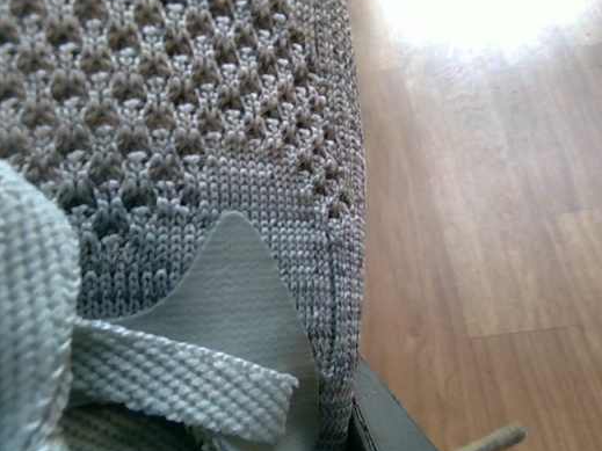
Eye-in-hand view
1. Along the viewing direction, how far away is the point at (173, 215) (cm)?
7.2 cm
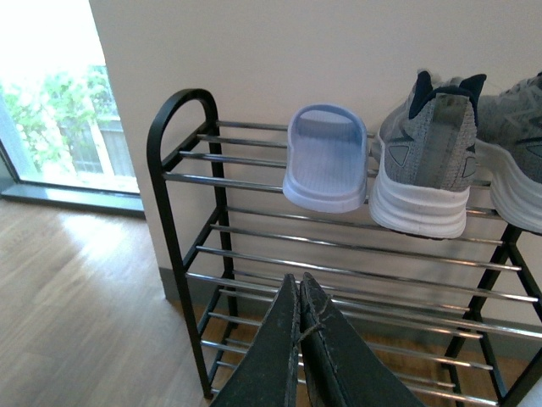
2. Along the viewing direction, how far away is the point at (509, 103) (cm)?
35.0 cm
